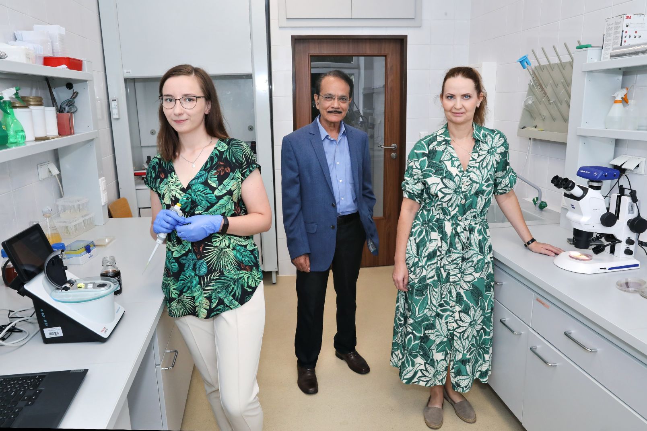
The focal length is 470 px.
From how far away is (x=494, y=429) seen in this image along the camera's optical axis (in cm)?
213

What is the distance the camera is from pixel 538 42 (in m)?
2.87

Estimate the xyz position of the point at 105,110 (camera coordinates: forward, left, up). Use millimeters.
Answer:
(3379, 1564, 752)

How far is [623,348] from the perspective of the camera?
1.42m

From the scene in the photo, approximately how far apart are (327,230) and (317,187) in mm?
210

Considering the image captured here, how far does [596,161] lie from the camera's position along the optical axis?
2236 mm

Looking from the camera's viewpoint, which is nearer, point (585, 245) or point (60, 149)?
point (585, 245)

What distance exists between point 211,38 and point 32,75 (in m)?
1.40

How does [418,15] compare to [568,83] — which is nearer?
[568,83]

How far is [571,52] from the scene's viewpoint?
258 centimetres

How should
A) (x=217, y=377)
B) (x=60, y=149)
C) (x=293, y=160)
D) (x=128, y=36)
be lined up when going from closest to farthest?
(x=217, y=377) → (x=293, y=160) → (x=60, y=149) → (x=128, y=36)

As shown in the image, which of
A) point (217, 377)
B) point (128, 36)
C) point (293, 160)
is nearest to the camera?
point (217, 377)

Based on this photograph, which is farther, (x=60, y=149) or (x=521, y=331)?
(x=60, y=149)

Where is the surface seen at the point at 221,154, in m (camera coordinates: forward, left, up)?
(1.59, 0.35, 0.20)

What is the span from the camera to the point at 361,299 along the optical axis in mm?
3570

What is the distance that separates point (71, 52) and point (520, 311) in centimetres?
283

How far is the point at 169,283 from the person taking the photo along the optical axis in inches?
64.7

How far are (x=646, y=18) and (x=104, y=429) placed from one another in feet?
7.67

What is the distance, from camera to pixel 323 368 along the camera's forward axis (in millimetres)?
2664

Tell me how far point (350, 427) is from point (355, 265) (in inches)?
30.2

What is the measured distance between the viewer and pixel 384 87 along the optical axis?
13.1ft

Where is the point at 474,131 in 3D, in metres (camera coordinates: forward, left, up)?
(1.94, -0.62, 0.35)

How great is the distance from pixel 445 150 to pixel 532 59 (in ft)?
4.75
